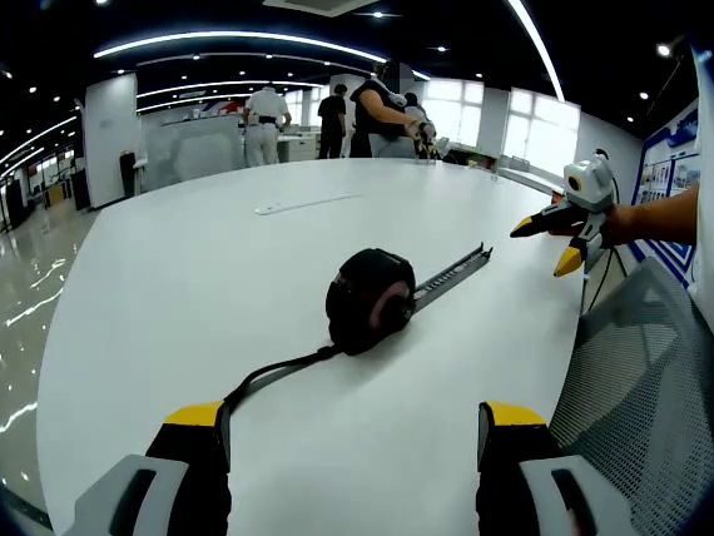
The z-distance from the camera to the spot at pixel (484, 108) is 451.3 cm.
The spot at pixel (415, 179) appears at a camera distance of 102.0 cm.
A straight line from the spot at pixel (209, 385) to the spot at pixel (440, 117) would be 662.1 cm long.
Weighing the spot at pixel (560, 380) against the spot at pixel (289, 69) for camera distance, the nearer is the spot at pixel (560, 380).
